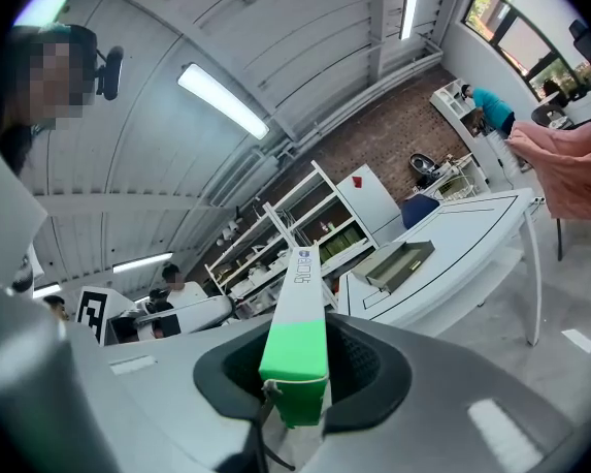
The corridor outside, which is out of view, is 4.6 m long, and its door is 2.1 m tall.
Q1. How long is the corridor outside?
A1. The corridor outside is 4.6 m long.

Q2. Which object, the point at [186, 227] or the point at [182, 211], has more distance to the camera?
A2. point at [186, 227]

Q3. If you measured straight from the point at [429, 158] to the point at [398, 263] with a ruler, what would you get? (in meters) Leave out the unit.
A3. 2.79

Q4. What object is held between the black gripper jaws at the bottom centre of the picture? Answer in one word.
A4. Box

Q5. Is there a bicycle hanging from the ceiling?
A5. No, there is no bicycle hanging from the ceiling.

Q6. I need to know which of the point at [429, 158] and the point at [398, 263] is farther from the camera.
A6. point at [429, 158]

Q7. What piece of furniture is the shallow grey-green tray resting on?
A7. A white table

